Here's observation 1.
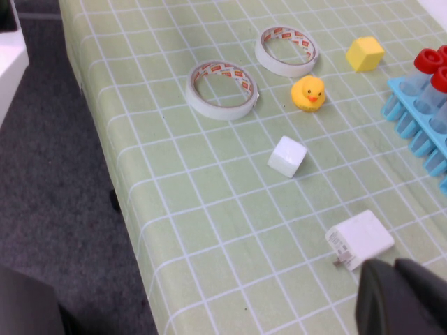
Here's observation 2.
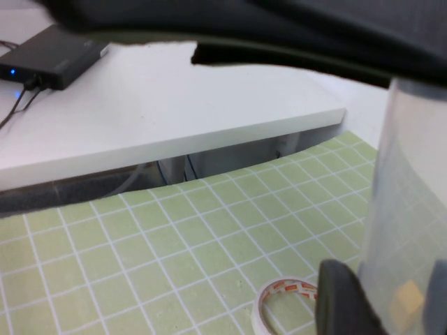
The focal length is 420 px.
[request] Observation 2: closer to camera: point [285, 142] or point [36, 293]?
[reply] Point [36, 293]
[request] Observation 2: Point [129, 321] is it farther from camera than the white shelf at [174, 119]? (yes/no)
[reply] No
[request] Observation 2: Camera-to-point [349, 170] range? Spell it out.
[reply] Six hundred sixty-nine millimetres
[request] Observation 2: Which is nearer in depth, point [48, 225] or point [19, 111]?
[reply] Point [48, 225]
